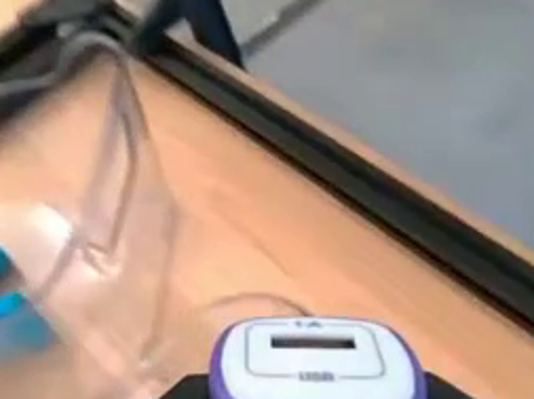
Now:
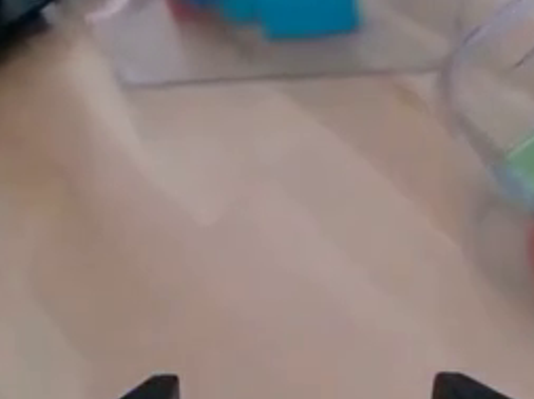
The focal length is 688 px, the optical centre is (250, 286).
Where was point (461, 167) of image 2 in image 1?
out of view
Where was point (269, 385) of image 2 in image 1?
out of view
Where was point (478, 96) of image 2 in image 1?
out of view
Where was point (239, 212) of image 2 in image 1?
out of view
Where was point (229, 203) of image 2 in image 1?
out of view
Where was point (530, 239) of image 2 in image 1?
out of view
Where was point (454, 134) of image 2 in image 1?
out of view
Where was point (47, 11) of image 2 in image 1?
out of view
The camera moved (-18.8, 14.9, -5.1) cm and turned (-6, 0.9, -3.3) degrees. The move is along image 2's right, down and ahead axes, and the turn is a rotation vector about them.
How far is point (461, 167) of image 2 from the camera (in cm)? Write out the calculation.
In image 1: out of view, so can't triangulate
Estimated depth ≈ 36.4 cm
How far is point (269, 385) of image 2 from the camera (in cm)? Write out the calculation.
In image 1: out of view, so can't triangulate
Estimated depth ≈ 32.9 cm
